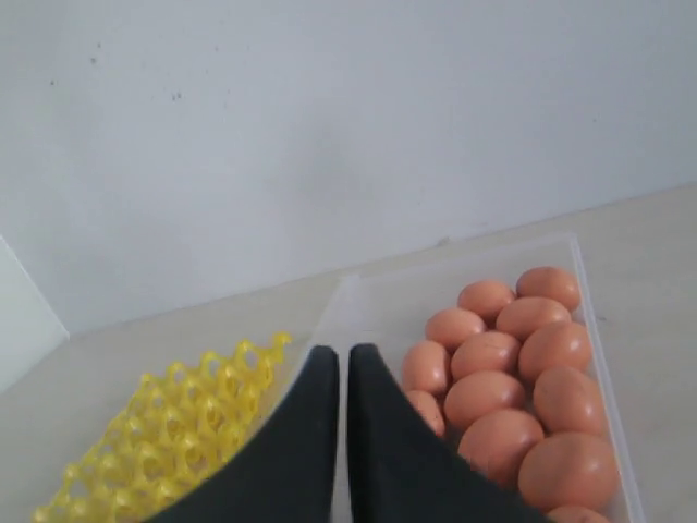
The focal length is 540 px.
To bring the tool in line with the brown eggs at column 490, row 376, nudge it right.
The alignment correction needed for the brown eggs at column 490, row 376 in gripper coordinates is 109 mm to the right and 161 mm down.
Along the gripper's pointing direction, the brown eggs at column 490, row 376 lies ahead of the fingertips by 234 mm.
